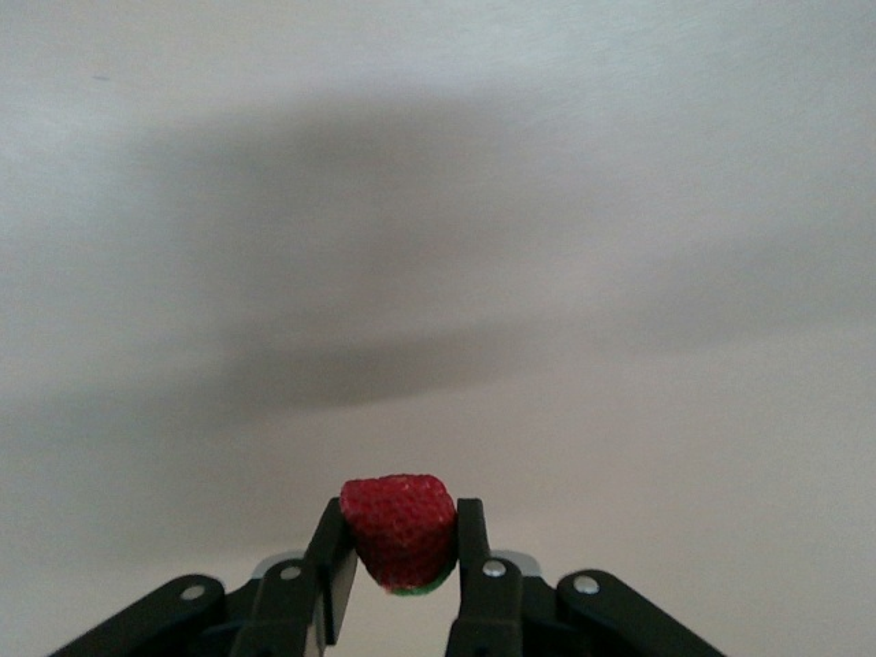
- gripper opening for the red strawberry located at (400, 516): 2.8 cm
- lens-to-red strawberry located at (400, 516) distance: 14.4 cm
